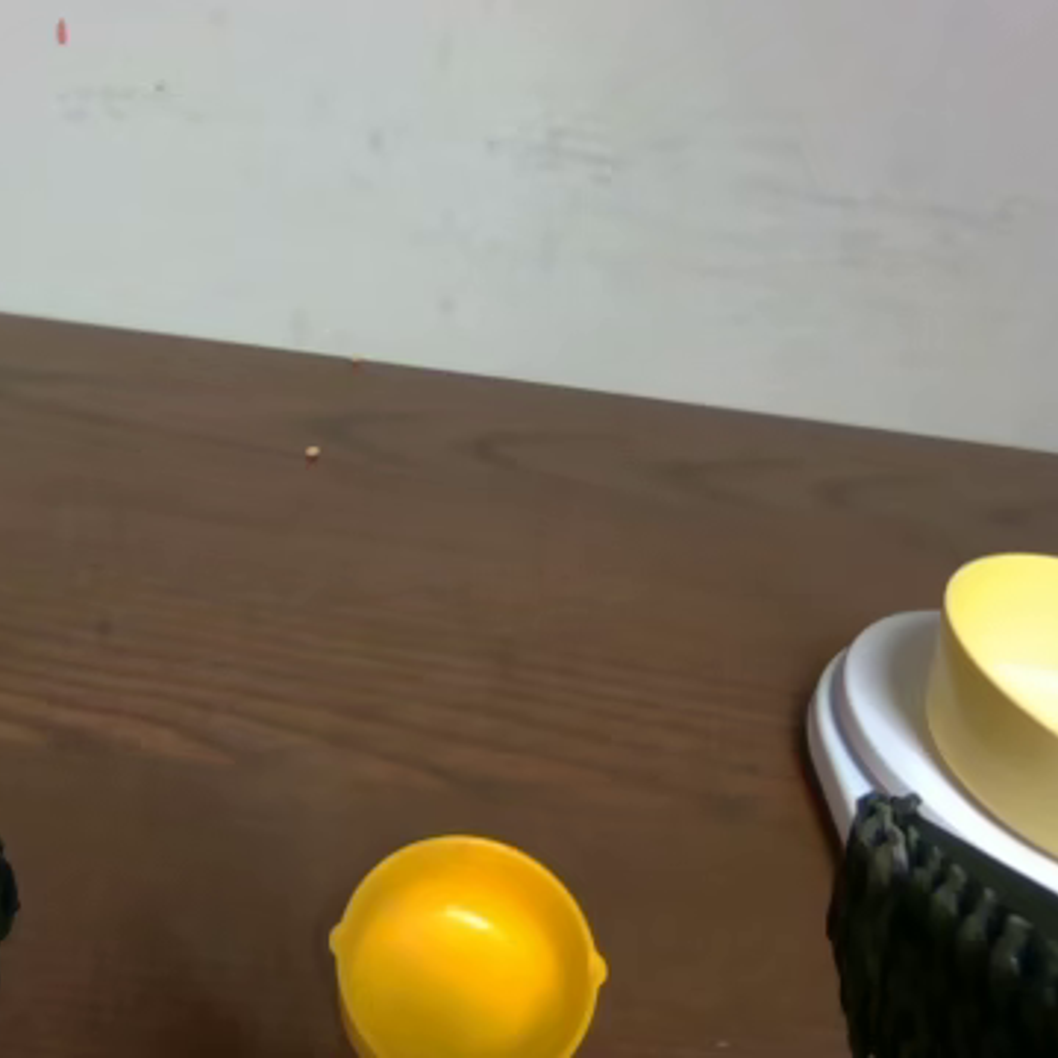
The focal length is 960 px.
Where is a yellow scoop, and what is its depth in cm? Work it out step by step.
Location: (471, 968)
Opposite edges: (333, 947), (592, 947)
Apparent span = 592 - 333 = 259 px
Actual span ≈ 6.5 cm
Distance from the camera = focal length * actual span / apparent span = 960 * 6.5 / 259 = 24.1 cm
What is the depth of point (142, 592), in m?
0.385
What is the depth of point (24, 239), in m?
0.575
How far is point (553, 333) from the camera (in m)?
0.604
